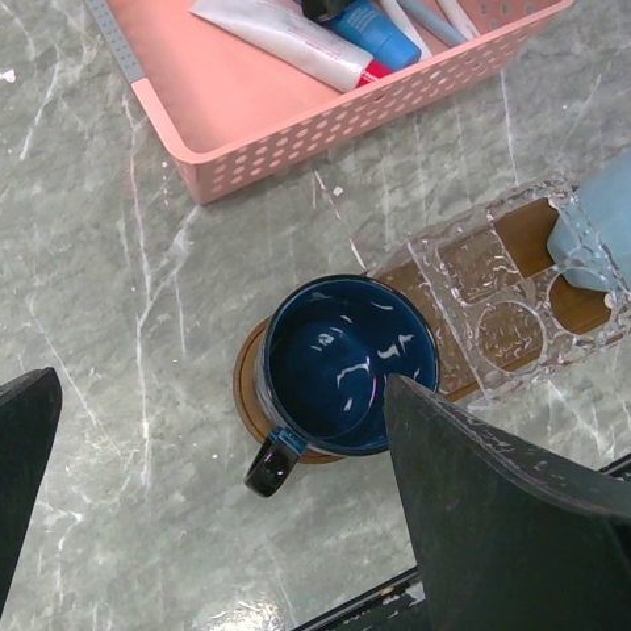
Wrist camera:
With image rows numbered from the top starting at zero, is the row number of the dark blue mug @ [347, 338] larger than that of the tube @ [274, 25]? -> yes
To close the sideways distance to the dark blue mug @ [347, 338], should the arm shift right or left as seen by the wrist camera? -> right
